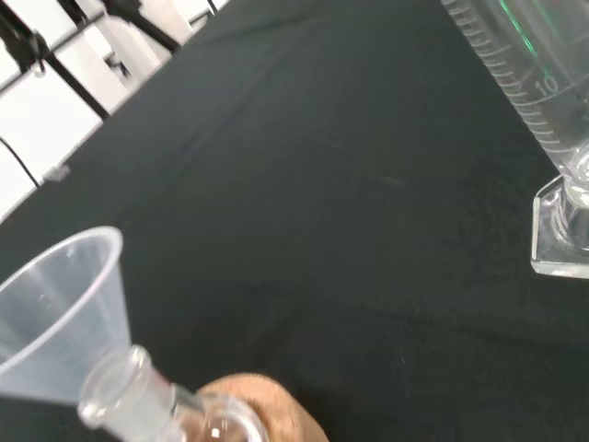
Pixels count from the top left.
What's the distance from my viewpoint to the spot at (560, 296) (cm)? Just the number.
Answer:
23.9
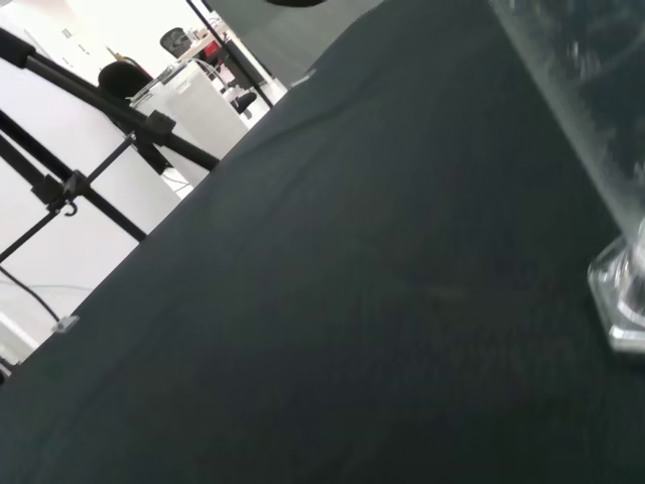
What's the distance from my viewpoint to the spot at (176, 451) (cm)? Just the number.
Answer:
28.2
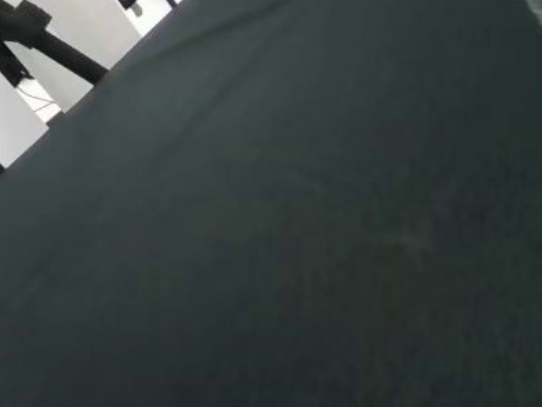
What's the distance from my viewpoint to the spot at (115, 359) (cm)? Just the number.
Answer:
31.9
